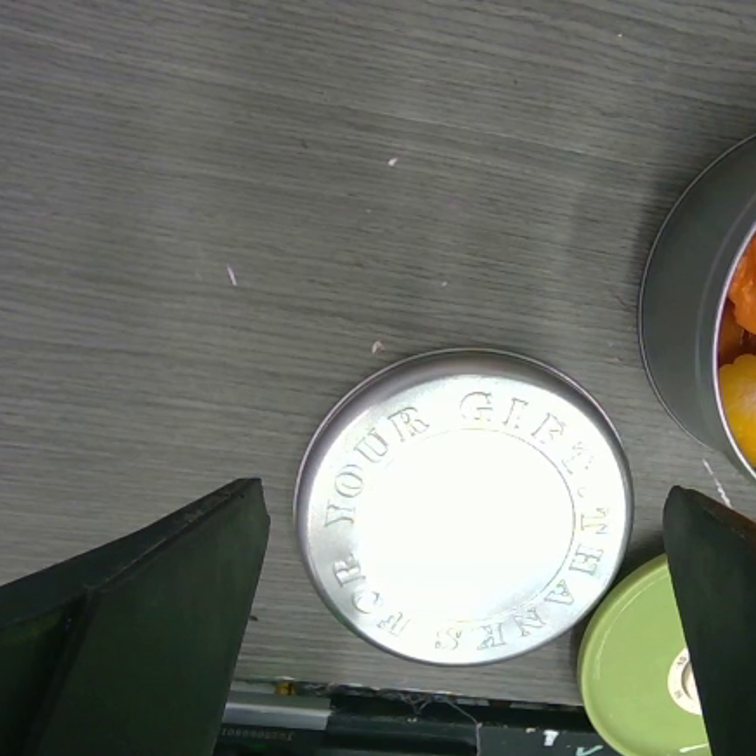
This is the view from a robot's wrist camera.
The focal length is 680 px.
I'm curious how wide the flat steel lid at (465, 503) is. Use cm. 13.1cm
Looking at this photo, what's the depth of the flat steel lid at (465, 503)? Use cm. 26.0cm
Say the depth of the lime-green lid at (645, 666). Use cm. 29.5cm
